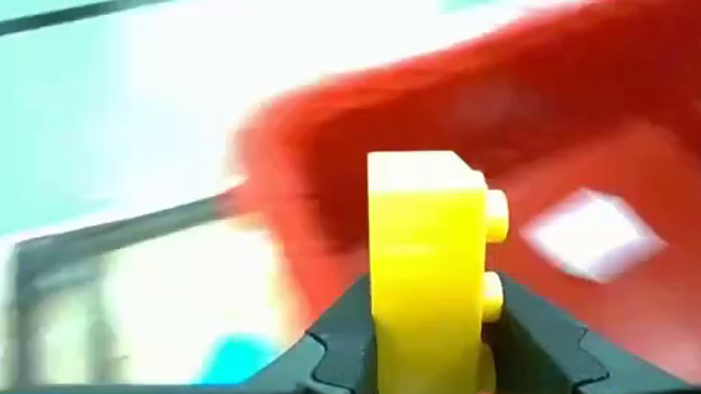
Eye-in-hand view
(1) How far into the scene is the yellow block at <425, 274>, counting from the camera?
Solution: 0.078 m
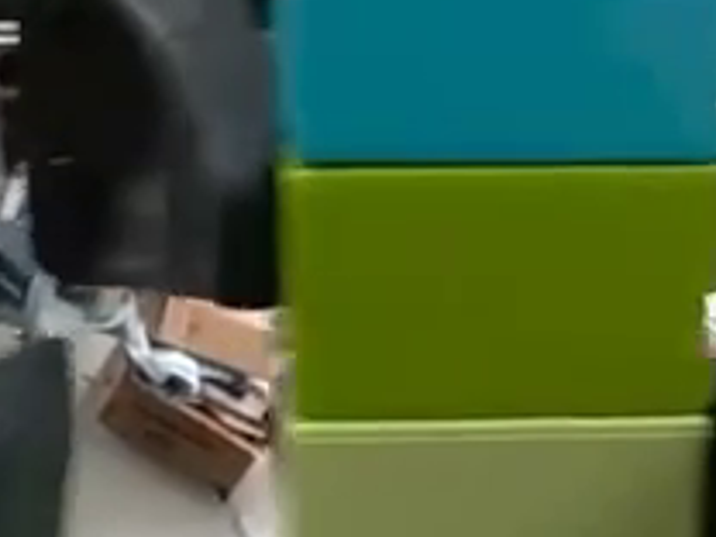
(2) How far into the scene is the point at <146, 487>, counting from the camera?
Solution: 3.295 m
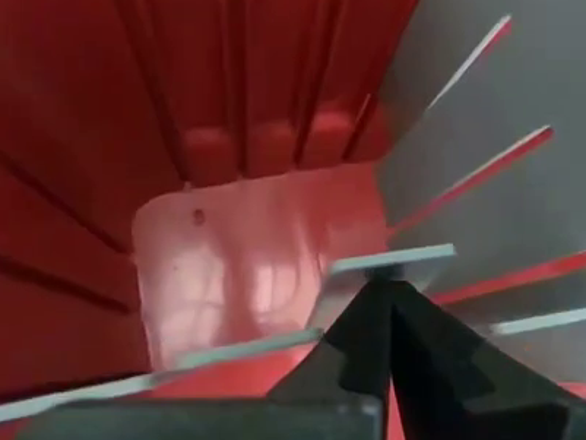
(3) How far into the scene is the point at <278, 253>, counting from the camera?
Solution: 0.272 m
